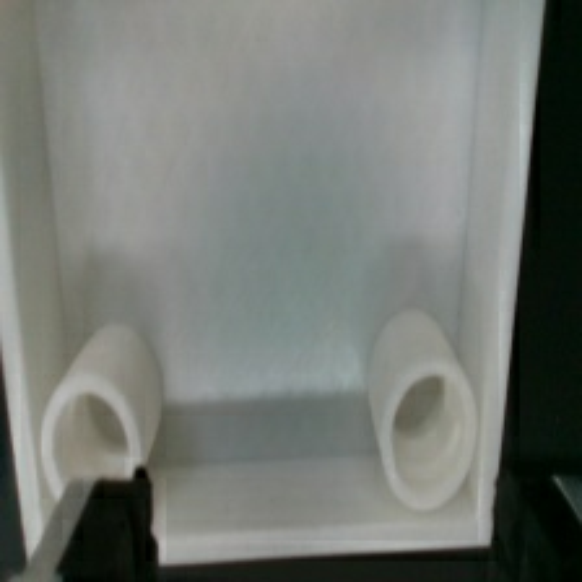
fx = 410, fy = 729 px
**Question:** Estimate how far from the lens pixel 432,133 is. (Unit: inches)
**Answer:** 5.8 inches

**Question:** Let me know the depth of the board @ 274,261. (Unit: inches)
**Answer:** 6.1 inches

**Question:** how far away is pixel 266,242 from the camera in this shot
(Unit: inches)
**Answer:** 6.0 inches

**Question:** How far is pixel 271,289 from where the picture was taken, in inches?
**Answer:** 6.2 inches

**Question:** What's the range from the camera to pixel 266,544, in inches?
**Answer:** 5.7 inches

**Question:** Tell me how far into the scene pixel 32,133 sits, measured from the camera. (Unit: inches)
**Answer:** 5.4 inches

**Question:** Determine the distance from pixel 271,289 to pixel 266,242. (Unit: inches)
**Answer:** 0.4 inches

**Question:** Estimate the camera's range to pixel 146,248. (Unit: inches)
**Answer:** 6.0 inches

